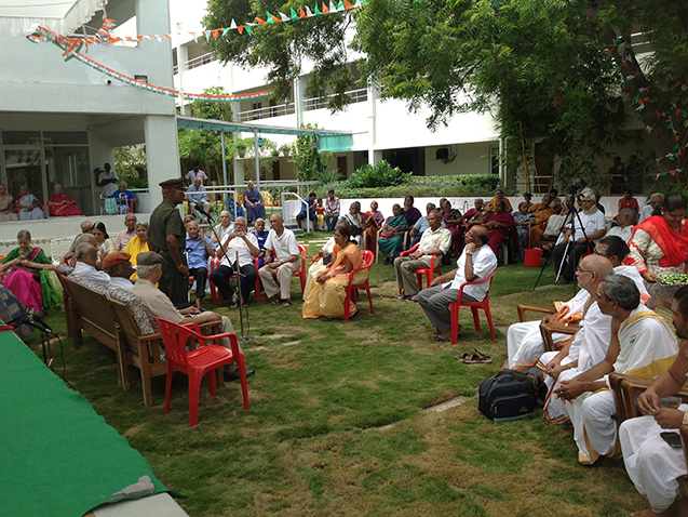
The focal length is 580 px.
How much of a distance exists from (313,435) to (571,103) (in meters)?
8.30

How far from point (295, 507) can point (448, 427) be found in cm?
141

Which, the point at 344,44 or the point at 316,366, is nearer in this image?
the point at 316,366

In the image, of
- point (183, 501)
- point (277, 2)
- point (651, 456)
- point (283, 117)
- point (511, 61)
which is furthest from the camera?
point (283, 117)

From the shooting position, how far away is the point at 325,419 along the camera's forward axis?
14.4 feet

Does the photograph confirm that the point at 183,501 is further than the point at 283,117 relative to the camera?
No

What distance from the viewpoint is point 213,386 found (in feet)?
16.3

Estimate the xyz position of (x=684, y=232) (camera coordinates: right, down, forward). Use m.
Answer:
(3.68, -0.29, 6.26)

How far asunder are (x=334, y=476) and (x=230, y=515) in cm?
68

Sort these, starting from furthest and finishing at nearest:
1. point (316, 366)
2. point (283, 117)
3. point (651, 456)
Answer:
point (283, 117)
point (316, 366)
point (651, 456)

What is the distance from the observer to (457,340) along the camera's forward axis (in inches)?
247

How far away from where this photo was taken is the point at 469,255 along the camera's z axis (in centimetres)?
626

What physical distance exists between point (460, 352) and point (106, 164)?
1141 centimetres

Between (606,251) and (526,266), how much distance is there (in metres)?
6.72

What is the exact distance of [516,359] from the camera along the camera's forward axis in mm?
4823

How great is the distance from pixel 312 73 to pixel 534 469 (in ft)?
43.1

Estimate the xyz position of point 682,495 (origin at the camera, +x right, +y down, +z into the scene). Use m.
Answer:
(1.60, 1.12, 2.74)

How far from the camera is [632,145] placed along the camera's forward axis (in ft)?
48.0

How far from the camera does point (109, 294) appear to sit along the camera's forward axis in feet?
16.3

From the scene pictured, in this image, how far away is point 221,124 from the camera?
16.4 meters

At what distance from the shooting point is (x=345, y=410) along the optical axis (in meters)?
4.54

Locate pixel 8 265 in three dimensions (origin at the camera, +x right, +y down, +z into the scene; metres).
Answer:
(-4.48, 0.09, 7.73)

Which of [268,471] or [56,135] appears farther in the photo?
[56,135]
